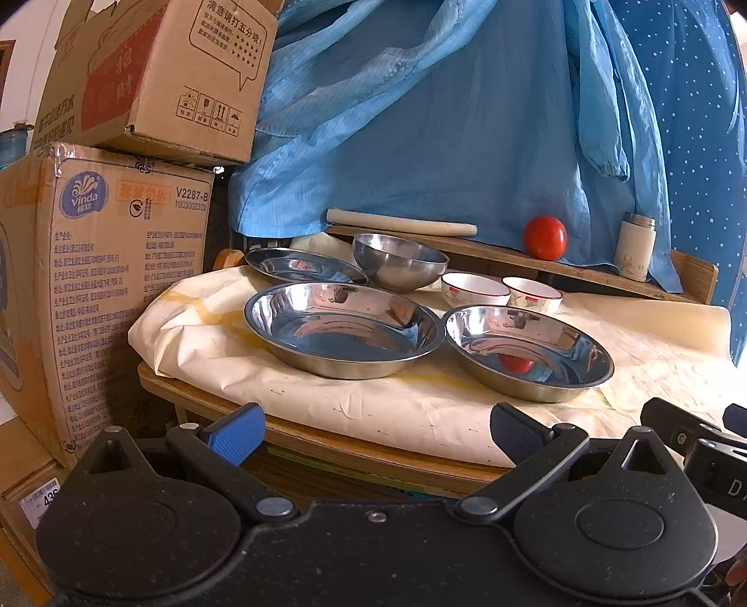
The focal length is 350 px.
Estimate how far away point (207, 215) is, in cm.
34.2
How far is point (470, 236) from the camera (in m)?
0.53
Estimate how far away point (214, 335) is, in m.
0.24
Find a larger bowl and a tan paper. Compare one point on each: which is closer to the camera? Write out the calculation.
Larger bowl: pixel (330, 329), depth ≈ 29.6 cm
Tan paper: pixel (667, 349), depth ≈ 36.5 cm
Depths: 29.6 < 36.5
Answer: larger bowl
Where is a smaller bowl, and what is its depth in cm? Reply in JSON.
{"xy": [535, 296], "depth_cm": 39.7}
